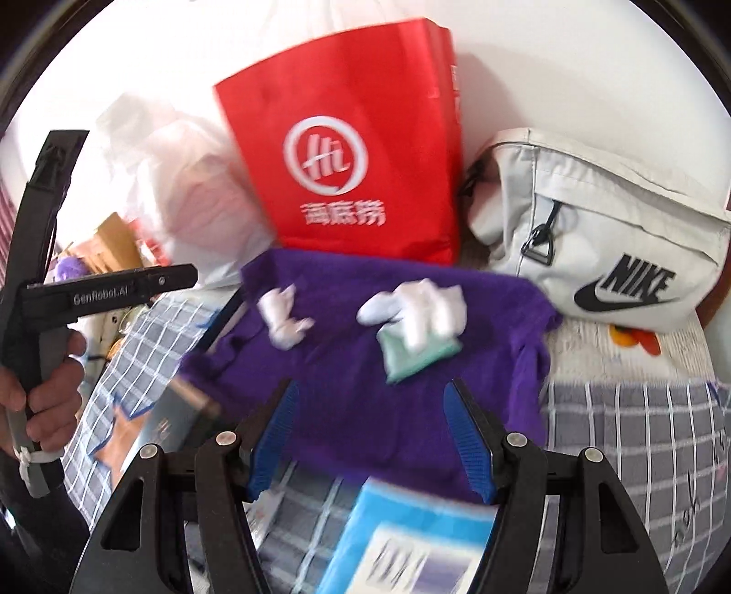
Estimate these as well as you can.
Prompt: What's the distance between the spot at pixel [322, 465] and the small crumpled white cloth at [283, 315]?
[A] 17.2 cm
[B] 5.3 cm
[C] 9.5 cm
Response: A

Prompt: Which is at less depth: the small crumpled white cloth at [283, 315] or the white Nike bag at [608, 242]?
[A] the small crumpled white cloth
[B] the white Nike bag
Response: B

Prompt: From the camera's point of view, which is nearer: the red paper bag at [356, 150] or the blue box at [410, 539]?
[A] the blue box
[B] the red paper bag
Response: A

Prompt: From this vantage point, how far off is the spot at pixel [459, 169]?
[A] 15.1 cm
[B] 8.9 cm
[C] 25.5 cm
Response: C

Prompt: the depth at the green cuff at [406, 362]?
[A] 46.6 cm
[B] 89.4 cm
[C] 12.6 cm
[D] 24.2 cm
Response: D

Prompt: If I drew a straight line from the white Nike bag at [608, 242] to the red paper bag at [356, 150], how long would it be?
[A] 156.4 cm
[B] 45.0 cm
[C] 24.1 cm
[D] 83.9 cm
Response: C

